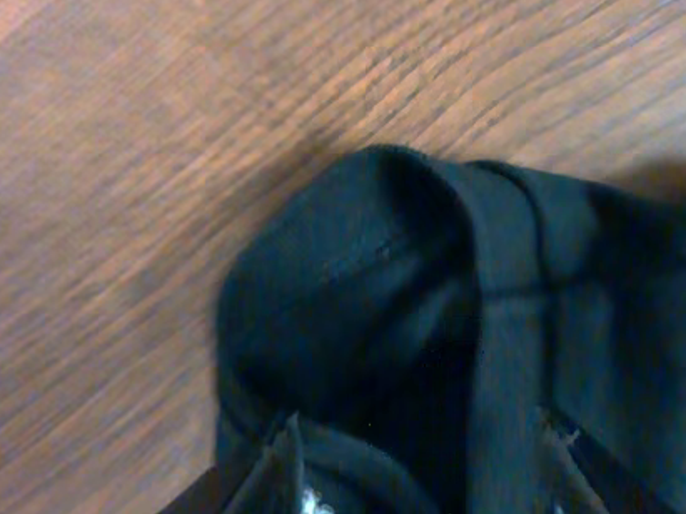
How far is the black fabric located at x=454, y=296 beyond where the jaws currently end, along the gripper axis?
2.9 cm
